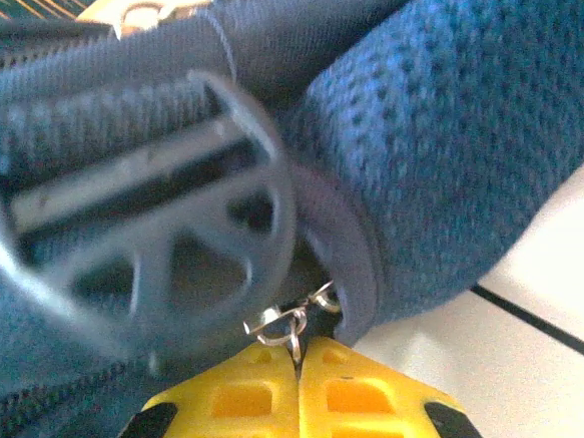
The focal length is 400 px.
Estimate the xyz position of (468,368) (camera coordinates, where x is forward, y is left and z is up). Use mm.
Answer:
(135, -60, -51)

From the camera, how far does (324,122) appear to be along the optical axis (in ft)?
0.274

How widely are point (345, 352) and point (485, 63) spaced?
0.222 feet

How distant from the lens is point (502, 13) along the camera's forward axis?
0.082 meters

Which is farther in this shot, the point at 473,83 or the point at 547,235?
the point at 547,235

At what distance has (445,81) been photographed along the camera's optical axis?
0.269ft

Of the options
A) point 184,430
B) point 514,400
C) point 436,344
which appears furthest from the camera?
point 436,344

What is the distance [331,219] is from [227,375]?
35 mm

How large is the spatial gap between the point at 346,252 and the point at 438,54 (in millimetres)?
45

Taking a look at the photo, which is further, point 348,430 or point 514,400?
point 514,400

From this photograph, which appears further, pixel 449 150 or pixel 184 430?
pixel 449 150

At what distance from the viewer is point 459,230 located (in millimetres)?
95

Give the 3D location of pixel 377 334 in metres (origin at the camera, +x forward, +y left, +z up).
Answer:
(0.159, -0.034, -0.046)

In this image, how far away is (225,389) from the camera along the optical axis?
0.070m

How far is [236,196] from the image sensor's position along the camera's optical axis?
0.065m

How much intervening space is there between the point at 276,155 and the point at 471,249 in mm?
60

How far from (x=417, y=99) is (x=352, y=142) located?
0.016 m

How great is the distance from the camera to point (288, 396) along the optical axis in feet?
0.216

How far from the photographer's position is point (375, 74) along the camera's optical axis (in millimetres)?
81

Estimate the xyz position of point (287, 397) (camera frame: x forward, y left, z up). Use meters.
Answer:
(0.065, 0.001, -0.029)

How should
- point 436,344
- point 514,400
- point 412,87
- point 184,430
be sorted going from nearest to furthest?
point 184,430, point 412,87, point 514,400, point 436,344

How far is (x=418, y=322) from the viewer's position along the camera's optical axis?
6.02 inches

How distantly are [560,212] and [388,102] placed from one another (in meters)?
0.109
